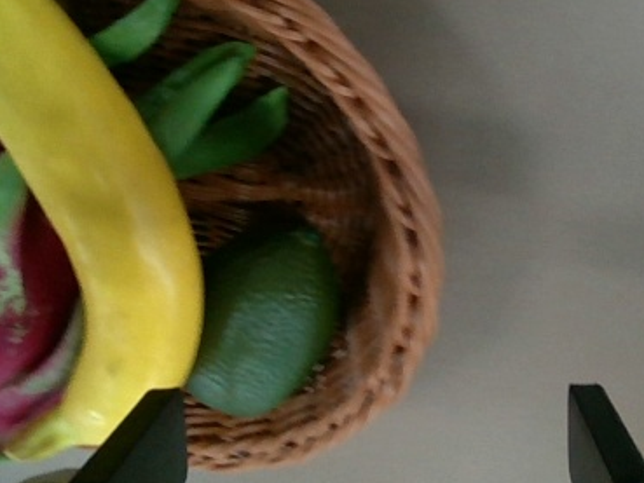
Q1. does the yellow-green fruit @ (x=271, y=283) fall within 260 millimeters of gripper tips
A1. Yes.

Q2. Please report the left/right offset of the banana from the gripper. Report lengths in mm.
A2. left 95

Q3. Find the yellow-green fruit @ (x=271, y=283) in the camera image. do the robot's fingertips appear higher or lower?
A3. Lower.

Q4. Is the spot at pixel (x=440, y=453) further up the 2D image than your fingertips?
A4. No.

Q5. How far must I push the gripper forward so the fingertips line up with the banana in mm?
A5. 54

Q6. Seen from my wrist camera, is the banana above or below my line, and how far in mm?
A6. up 56

